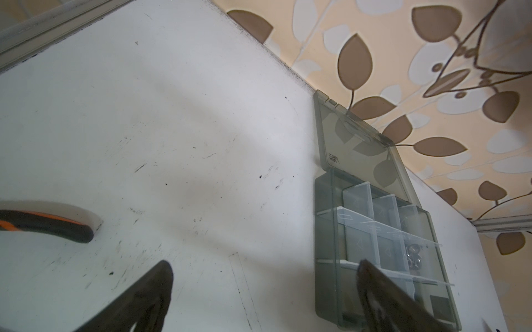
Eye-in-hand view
The orange-and-black handle, left or right of the fingertips, and how much?
(a) left 6 inches (b) right 6 inches
(a) left 6 inches
How far forward until the jaws are level with the orange-and-black handle? Round it.
2 inches
